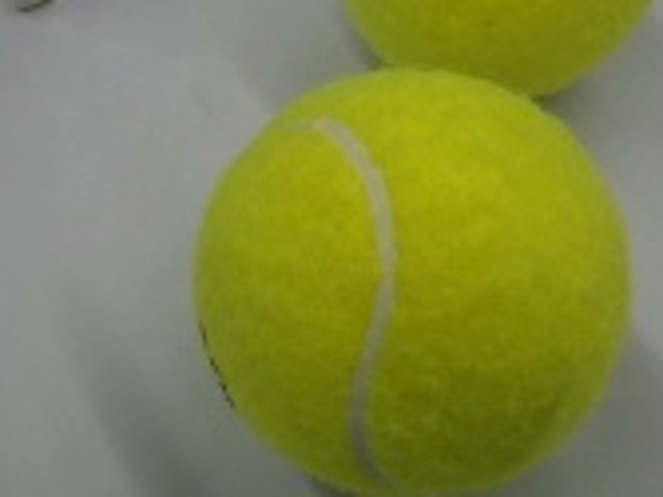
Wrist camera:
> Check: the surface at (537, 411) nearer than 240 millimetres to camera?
Yes
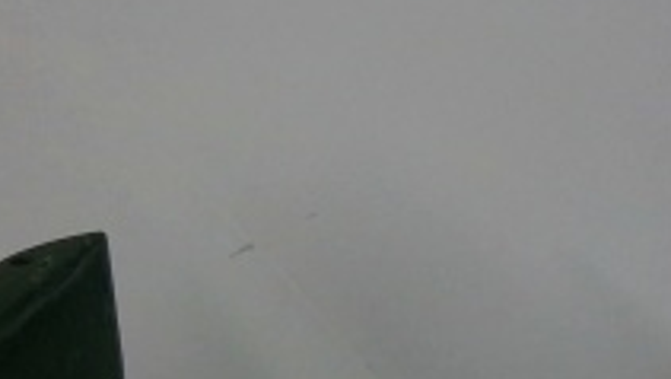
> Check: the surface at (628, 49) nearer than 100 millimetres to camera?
No
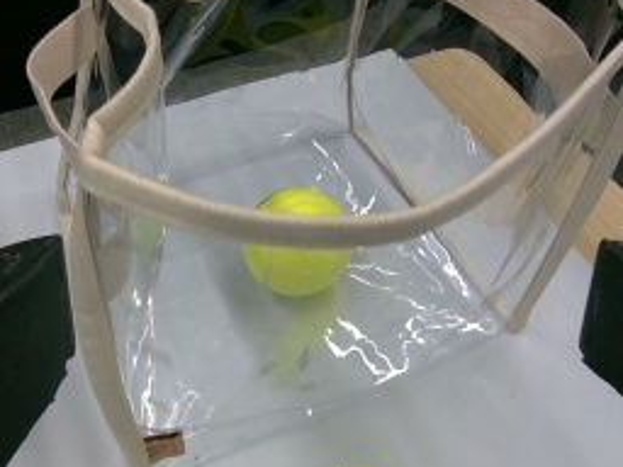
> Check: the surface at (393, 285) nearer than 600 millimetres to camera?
Yes
